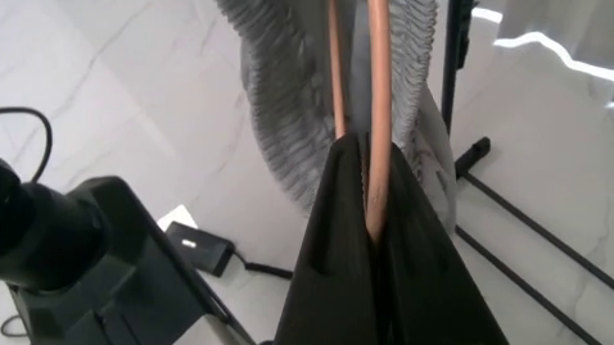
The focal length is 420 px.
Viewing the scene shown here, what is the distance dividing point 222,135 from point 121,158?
37.4 centimetres

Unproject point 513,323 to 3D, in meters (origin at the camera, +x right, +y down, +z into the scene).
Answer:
(0.469, 0.345, 0.929)

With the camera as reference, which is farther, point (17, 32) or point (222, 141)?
point (17, 32)

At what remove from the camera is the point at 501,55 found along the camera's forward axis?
134.3 cm

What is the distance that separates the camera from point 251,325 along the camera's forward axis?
3.524 ft

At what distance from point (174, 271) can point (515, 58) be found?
1323 mm

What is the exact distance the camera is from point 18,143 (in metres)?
1.604

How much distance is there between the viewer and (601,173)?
106.2cm

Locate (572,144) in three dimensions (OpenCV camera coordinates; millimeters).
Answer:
(746, -79, 1125)

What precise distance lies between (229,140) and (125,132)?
42.5 centimetres

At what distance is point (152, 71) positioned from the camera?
1667 mm

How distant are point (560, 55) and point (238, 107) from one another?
1.086 m

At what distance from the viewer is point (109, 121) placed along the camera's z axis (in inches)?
62.06

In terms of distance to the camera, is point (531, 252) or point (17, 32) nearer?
point (531, 252)

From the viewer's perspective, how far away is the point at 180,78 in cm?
160.5

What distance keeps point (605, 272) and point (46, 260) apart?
1100 mm

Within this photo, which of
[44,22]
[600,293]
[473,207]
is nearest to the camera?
[600,293]

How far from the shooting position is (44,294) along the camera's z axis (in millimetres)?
400

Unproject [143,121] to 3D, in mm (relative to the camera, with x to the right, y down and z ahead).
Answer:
(-598, -189, 1535)

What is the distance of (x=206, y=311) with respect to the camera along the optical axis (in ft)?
1.188

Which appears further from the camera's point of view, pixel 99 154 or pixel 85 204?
pixel 99 154

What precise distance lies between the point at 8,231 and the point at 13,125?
5.369ft

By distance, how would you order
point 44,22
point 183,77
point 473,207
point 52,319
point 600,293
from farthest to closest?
point 44,22 > point 183,77 > point 473,207 > point 600,293 > point 52,319
